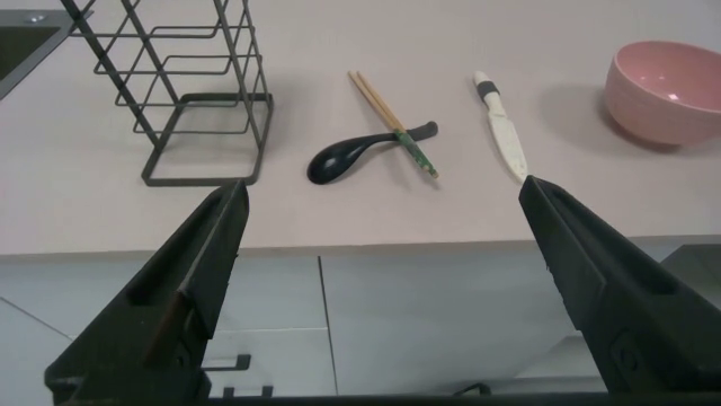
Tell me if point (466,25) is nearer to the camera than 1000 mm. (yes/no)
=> Yes
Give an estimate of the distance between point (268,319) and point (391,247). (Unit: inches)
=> About 10.3 in.
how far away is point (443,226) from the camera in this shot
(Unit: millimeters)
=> Around 353 mm.
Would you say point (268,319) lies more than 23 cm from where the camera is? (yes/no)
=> Yes
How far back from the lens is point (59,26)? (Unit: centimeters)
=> Maybe 58.2 cm.
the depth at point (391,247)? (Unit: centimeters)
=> Depth: 34.1 cm.
